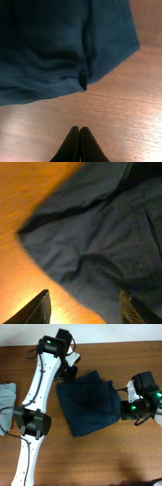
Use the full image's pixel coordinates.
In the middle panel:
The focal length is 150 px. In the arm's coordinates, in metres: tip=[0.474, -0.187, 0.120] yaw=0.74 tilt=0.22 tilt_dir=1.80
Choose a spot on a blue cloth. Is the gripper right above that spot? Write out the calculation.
Blue cloth: at (131, 240)
Going straight down, the gripper lands at: (76, 245)
Error right in the image ≈ 0.084 m
Error up in the image ≈ 0.006 m
Image right, in the arm's axes = (cos(yaw), sin(yaw)) = (cos(0.74), sin(0.74)) = (0.738, 0.674)
Image up, in the arm's axes = (-sin(yaw), cos(yaw)) = (-0.674, 0.738)
Move = error right × image right + error up × image up = 0.084 × (0.738, 0.674) + 0.006 × (-0.674, 0.738) = (0.058, 0.061) m
New position = tip + move = (0.474, -0.187) + (0.058, 0.061) = (0.532, -0.126) m
Distance to move = √(0.058² + 0.061²) = 0.084 m
Lined up (within 0.02 m)? 0.084 ≥ 0.02, so no
